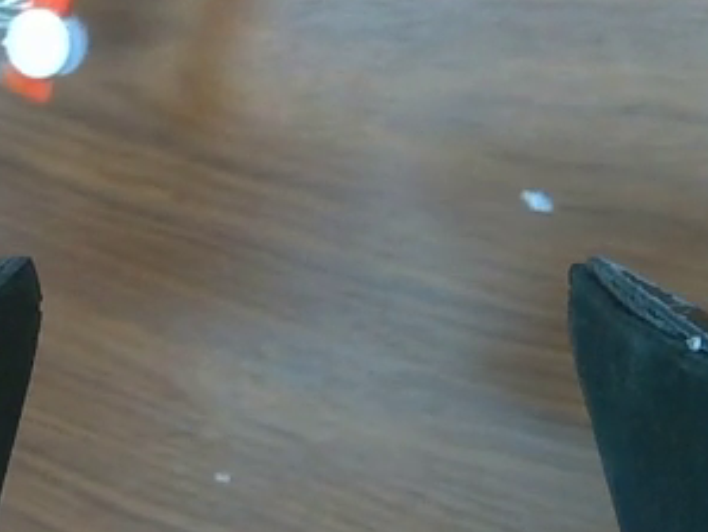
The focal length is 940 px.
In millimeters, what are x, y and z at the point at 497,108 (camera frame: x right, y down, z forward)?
(33, -37, 217)

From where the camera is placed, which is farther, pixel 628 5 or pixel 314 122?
pixel 314 122

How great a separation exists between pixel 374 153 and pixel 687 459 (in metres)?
0.14

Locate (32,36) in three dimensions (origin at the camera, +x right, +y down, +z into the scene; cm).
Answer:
(-7.5, -5.3, 21.0)

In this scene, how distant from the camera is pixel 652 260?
208 millimetres

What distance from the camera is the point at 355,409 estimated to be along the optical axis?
9.40 inches

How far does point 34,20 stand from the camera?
0.685 feet

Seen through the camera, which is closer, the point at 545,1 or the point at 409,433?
the point at 545,1

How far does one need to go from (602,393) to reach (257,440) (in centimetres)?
13.0

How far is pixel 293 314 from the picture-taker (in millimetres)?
242

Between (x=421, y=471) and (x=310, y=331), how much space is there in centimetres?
4.4

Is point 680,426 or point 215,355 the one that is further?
point 215,355

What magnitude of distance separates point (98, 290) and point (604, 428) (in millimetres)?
167

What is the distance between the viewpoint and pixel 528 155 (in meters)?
0.22

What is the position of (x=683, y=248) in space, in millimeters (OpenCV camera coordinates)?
(71, -4, 206)

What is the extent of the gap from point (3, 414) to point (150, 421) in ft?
0.44

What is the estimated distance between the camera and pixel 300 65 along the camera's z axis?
234 millimetres

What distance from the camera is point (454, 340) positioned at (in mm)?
227

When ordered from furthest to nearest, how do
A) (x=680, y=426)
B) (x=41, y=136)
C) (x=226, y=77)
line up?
(x=41, y=136), (x=226, y=77), (x=680, y=426)

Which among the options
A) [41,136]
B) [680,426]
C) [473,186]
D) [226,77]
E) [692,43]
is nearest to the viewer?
[680,426]

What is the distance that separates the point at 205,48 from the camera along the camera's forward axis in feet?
0.80

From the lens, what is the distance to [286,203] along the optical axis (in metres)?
0.24
